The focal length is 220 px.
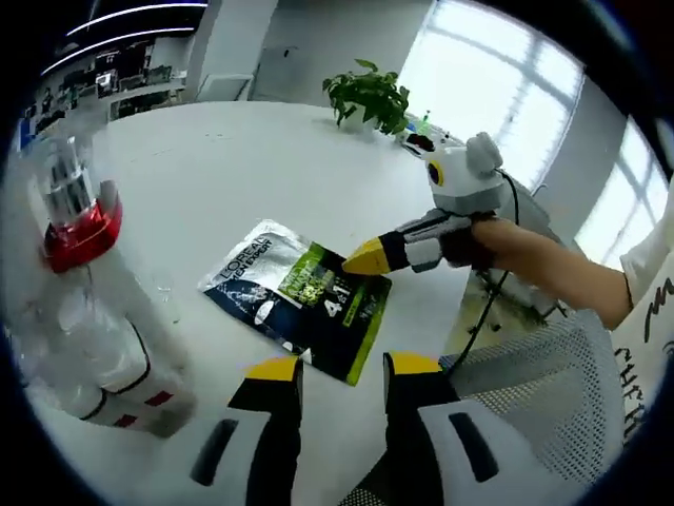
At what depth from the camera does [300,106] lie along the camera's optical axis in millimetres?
1032

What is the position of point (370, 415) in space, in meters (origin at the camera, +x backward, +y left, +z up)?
(-0.136, -0.022, -0.125)

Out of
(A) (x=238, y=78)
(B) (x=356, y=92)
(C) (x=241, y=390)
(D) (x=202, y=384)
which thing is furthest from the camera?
(A) (x=238, y=78)

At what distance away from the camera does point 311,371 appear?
5.97 inches

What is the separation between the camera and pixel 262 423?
5.4 centimetres

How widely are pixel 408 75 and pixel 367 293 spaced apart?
2529 millimetres

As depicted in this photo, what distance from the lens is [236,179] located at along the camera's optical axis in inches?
11.99

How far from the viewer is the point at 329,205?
0.332m

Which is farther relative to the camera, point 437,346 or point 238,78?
point 238,78

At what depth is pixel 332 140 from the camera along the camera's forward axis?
620 millimetres

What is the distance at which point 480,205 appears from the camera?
0.176 metres

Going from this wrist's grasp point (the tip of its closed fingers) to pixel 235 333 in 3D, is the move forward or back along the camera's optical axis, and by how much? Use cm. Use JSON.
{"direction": "forward", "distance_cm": 2.7}

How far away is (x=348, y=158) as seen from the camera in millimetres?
534

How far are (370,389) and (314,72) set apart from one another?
10.200ft

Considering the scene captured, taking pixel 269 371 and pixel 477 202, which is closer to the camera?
pixel 269 371

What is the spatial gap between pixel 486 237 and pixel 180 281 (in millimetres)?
285

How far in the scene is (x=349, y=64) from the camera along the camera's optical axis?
189.9 centimetres

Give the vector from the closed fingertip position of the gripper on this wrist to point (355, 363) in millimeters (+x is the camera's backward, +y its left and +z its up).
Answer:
(-43, -14, -41)

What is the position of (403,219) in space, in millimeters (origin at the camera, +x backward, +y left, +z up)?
(-381, -109, 57)

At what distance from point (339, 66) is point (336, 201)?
265.8 centimetres

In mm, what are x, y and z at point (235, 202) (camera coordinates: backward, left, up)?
(-264, 140, 65)

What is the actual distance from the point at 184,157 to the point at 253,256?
0.290 m

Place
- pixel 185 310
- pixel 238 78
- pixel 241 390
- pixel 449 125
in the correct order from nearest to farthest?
pixel 241 390
pixel 185 310
pixel 238 78
pixel 449 125

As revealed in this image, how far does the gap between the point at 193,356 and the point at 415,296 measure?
0.233 m

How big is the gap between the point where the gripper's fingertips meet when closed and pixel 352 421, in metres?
0.075

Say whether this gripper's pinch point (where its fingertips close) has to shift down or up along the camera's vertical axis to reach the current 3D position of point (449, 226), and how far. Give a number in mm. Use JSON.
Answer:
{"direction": "up", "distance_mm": 74}

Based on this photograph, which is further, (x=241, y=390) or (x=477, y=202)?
(x=477, y=202)
